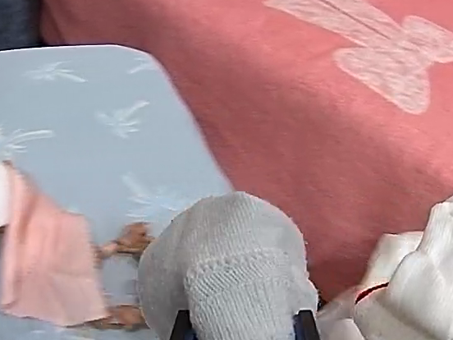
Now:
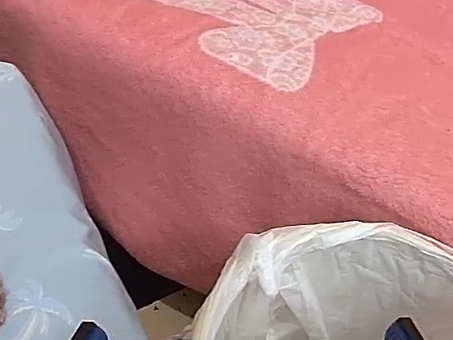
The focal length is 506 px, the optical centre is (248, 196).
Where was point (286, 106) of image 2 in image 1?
[413, 126]
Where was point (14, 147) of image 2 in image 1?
[169, 133]
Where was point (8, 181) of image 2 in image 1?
[169, 165]
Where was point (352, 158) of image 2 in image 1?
out of view
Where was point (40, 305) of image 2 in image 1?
hidden
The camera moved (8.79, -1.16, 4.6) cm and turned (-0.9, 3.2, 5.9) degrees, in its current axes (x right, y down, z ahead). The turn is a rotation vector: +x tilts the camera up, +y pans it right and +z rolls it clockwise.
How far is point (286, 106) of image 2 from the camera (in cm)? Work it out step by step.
Match in image 1: (413, 126)
Lens distortion: too large to triangulate
Depth ~ 40.4 cm
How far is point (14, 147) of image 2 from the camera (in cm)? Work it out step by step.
Match in image 1: (169, 133)
Lens distortion: too large to triangulate
Depth ~ 36.0 cm
